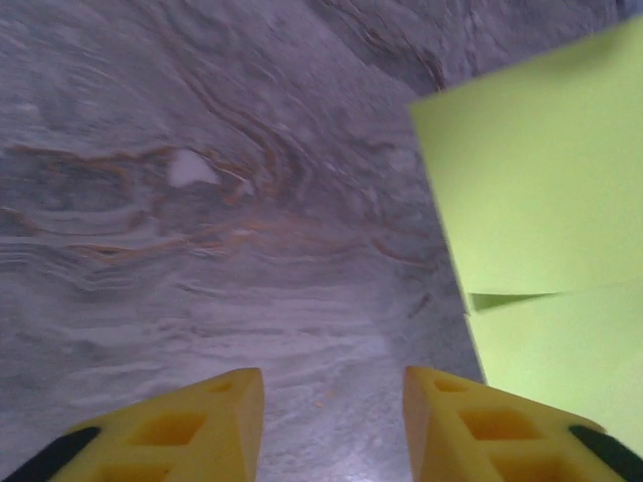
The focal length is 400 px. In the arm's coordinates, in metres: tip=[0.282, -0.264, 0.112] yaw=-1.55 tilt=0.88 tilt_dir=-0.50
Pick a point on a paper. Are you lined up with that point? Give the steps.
Paper: pixel (543, 201)
Spot straight below the gripper: (219, 374)
Gap right in the picture ≈ 0.101 m
Gap up in the picture ≈ 0.070 m
Picture right, in the arm's axes = (cos(yaw), sin(yaw)) = (cos(-1.55), sin(-1.55)) = (0.021, -1.000)
Picture up, in the arm's axes = (-sin(yaw), cos(yaw)) = (1.000, 0.021)
Move = gap right * picture right + gap up * picture up = 0.101 * (0.021, -1.000) + 0.070 * (1.000, 0.021) = (0.072, -0.100) m
New position = tip + move = (0.282, -0.264) + (0.072, -0.100) = (0.354, -0.364) m
Length of the move = sqrt(0.072^2 + (-0.100)^2) = 0.123 m
Lined up (within 0.02 m)? 0.123 >= 0.02, so no
